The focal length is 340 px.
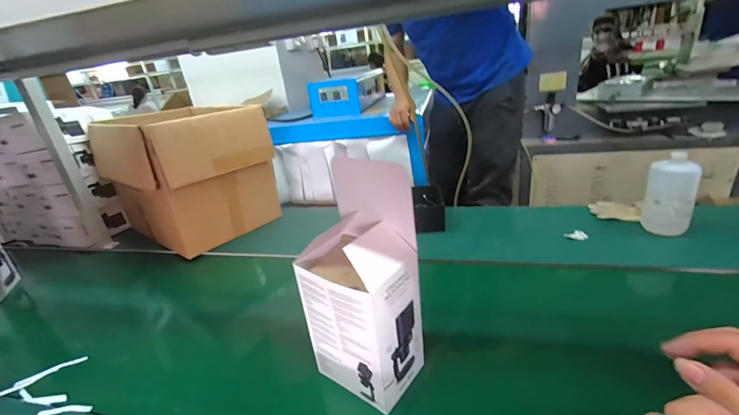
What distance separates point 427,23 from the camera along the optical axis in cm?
114.4

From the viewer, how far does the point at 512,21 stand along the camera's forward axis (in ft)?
3.622

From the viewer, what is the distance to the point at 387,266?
0.473 meters

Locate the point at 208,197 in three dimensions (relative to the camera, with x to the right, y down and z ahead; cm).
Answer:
(-49.0, -3.0, 104.4)

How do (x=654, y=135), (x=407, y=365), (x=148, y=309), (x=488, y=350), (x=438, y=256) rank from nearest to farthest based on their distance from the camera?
(x=407, y=365) < (x=488, y=350) < (x=438, y=256) < (x=148, y=309) < (x=654, y=135)

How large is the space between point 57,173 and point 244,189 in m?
0.636

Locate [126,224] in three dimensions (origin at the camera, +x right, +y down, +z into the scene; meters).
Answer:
(-0.961, 0.069, 1.351)

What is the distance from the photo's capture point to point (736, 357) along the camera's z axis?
27.9 cm

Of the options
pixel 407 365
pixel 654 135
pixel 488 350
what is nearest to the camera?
pixel 407 365

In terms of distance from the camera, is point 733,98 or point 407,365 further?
point 733,98

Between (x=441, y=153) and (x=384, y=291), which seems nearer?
(x=384, y=291)

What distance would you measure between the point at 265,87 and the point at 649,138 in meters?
2.059

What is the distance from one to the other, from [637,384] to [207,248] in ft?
3.577

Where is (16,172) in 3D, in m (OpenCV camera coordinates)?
(-1.182, -0.116, 1.147)

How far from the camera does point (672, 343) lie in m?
0.311

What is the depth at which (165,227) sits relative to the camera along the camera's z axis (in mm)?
1044

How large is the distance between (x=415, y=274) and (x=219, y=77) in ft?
6.505

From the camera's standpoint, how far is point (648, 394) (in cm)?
49.6

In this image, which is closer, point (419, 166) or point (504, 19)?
point (504, 19)

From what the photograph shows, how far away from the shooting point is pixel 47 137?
3.546ft

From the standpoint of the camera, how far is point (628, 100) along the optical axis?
1.886m

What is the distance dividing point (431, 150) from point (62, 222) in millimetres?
1394

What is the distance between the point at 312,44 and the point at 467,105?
4.745ft
